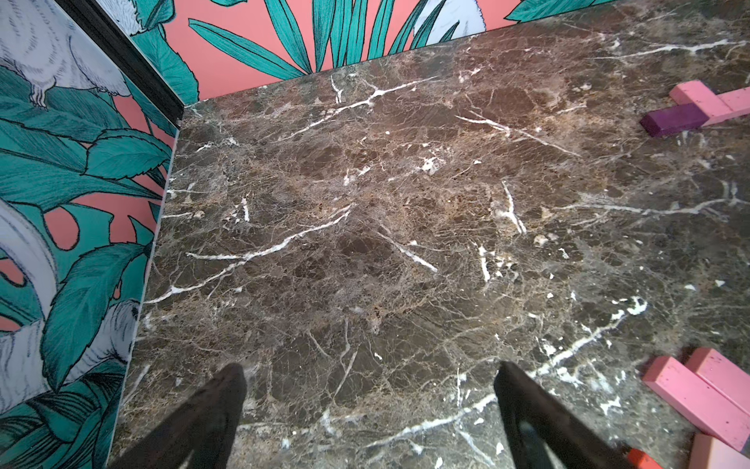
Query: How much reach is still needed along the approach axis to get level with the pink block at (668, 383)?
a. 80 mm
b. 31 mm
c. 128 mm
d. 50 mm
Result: a.
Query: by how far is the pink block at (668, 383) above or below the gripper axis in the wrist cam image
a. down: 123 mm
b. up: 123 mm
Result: a.
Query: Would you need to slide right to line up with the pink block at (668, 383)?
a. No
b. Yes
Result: b.
